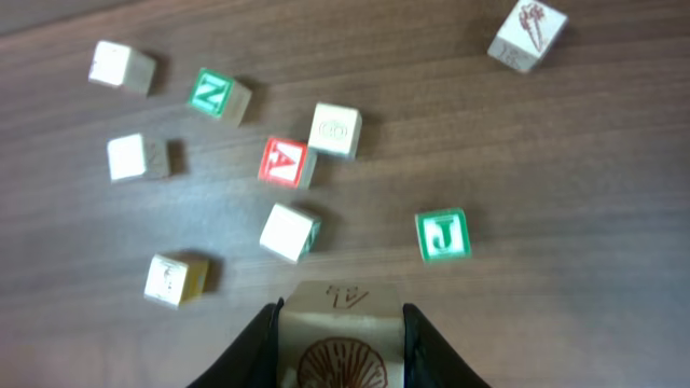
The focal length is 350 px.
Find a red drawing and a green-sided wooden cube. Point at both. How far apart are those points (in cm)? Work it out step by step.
Red drawing: at (341, 364), depth ≈ 8.1 cm
Green-sided wooden cube: at (442, 225), depth ≈ 22.3 cm
Offset in the image plane ≈ 6.7 cm
Depth offset = 22.3 - 8.1 = 14.2 cm
Distance = √(offset in the image plane² + depth offset²) = √(6.7² + 14.2²) = 15.7 cm
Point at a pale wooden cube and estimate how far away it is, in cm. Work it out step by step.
Pixel: (535, 23)
Opposite edges: (506, 21), (548, 49)
Size in pixels = √((548 - 506)² + (49 - 21)²) = 50 px
Real size ≈ 3.1 cm
Depth = focal length · real size / size in pixels = 350 · 3.1 / 50 = 21.7 cm
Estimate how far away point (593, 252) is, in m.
0.234
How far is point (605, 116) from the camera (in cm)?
23.6
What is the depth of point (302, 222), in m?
0.239
